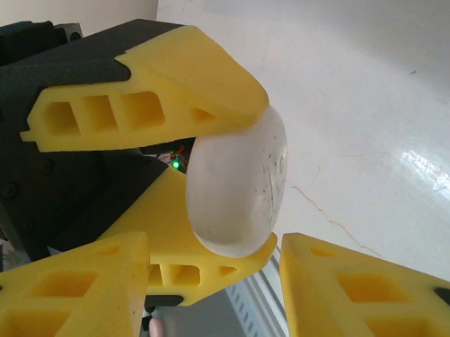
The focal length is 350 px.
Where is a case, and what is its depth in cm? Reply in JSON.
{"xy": [239, 177], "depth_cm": 9.2}
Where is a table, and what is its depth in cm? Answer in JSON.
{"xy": [347, 68], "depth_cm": 24.4}
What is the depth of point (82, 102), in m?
0.094
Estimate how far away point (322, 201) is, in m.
0.271
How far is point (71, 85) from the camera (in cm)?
9.2
